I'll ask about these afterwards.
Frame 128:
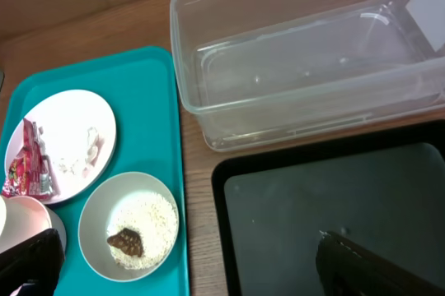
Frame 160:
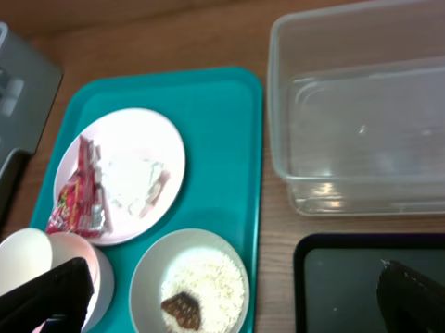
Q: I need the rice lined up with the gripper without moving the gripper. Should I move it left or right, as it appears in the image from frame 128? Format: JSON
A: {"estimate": "right"}
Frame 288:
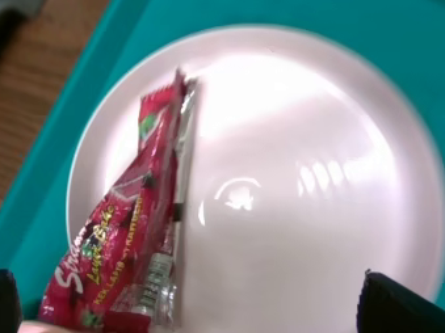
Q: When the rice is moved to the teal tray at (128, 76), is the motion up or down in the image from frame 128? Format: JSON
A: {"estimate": "up"}
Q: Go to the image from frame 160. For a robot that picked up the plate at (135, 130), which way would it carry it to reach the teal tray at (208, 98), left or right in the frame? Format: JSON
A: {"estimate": "right"}
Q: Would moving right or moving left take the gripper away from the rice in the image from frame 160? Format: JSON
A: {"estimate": "right"}
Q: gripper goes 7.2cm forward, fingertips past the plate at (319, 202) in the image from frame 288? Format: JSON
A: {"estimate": false}
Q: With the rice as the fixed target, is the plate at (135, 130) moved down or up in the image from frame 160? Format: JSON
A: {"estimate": "down"}
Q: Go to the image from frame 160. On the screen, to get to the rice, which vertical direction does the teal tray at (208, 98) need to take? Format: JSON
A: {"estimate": "down"}
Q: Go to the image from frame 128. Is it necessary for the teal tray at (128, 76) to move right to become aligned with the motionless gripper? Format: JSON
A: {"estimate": true}
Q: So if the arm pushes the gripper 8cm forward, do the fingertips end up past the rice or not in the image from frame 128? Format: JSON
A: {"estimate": false}
